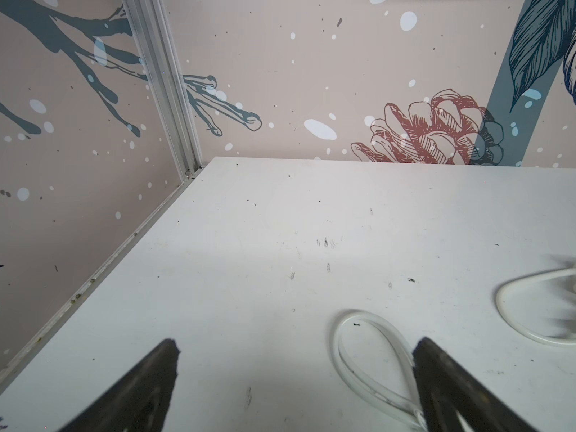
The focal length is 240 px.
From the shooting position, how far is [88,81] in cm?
31.7

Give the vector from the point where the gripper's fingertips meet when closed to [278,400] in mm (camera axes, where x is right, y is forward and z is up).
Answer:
(-8, 80, -73)

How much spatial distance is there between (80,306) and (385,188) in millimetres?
400

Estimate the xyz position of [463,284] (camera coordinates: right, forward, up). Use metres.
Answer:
(0.173, 0.236, -0.063)

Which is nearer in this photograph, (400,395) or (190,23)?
(400,395)

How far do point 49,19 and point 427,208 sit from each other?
1.642ft

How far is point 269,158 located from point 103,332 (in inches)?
13.78

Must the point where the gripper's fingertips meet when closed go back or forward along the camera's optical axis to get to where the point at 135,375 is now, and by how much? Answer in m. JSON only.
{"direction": "back", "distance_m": 0.019}

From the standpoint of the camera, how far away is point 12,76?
0.24 metres

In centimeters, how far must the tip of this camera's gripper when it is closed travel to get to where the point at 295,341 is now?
12.0

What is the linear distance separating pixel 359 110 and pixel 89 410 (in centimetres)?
46.4

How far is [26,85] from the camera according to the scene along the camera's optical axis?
0.835 ft

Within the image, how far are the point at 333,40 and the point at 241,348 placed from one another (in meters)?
0.42

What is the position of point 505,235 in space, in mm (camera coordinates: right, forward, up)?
(261, 284, -22)

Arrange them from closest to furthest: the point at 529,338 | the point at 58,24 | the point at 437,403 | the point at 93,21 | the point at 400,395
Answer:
the point at 437,403
the point at 400,395
the point at 529,338
the point at 58,24
the point at 93,21

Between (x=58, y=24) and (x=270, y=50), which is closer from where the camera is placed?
(x=58, y=24)

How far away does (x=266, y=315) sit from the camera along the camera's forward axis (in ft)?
0.74

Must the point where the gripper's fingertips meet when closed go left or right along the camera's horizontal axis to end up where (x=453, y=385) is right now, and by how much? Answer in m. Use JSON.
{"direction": "right", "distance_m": 0.047}

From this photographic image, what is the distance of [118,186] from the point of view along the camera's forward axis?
1.218 ft

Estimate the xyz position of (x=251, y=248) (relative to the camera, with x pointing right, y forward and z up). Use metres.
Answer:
(-0.042, 0.292, -0.036)

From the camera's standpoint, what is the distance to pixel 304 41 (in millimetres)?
386

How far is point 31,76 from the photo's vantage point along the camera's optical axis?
0.26 m

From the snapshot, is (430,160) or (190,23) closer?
(190,23)

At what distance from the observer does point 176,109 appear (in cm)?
45.4

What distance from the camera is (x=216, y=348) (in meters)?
0.21

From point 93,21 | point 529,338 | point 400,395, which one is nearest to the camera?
point 400,395

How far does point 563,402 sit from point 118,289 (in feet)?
1.23
